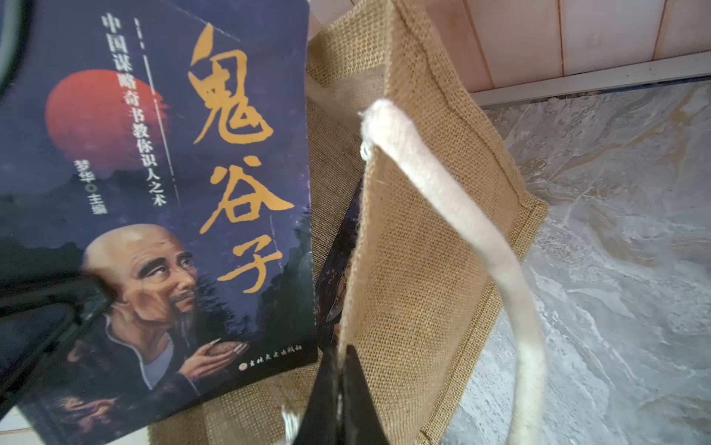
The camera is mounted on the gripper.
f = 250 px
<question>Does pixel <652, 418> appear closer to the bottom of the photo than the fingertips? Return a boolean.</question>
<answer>true</answer>
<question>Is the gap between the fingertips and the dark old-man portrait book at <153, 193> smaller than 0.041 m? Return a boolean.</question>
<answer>false</answer>
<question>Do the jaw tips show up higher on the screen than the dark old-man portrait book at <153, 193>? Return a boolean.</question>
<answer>false</answer>
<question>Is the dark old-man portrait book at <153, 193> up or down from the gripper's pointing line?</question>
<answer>up</answer>
